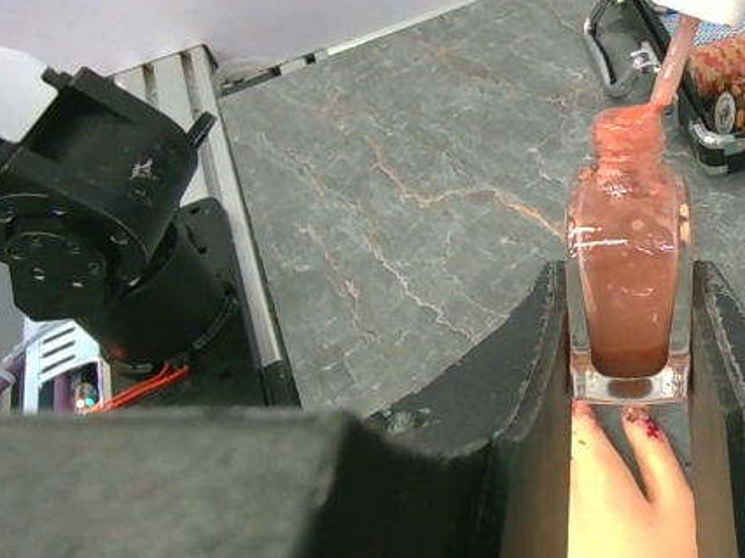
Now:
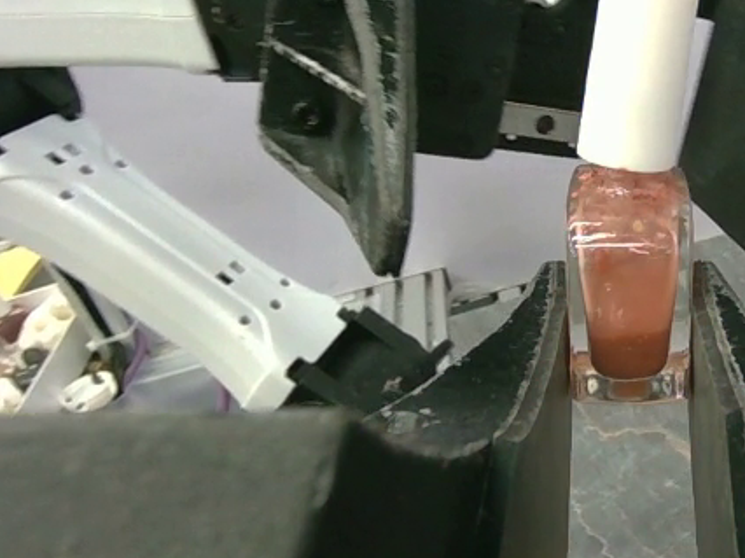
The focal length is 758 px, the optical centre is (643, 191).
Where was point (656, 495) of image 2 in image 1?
[490, 255]
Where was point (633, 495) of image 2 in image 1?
[466, 258]
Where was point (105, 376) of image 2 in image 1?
out of view
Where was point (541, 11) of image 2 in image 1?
out of view
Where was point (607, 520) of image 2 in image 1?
[438, 287]
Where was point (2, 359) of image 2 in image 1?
out of view
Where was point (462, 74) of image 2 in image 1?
moved
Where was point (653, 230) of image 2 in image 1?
moved
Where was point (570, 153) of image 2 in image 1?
out of view
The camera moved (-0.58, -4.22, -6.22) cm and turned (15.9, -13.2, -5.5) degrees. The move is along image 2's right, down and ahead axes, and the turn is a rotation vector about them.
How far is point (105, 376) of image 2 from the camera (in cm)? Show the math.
In image 1: out of view, so can't triangulate
Depth: about 66.1 cm
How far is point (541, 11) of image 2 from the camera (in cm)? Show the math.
In image 1: out of view, so can't triangulate
Depth: about 21.6 cm
